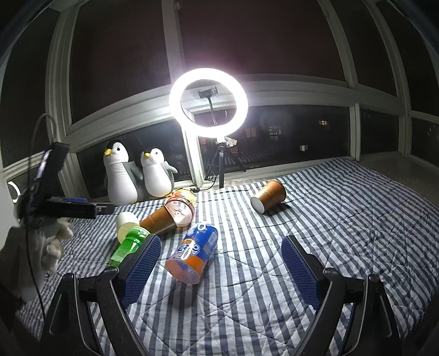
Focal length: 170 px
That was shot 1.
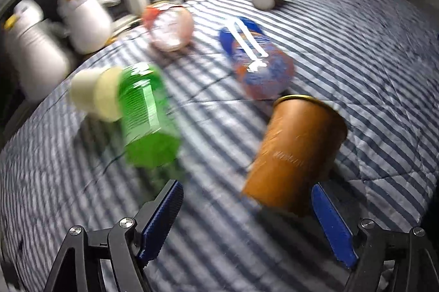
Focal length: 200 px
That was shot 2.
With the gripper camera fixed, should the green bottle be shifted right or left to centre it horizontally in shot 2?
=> right
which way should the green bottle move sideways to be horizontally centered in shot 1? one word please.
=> right
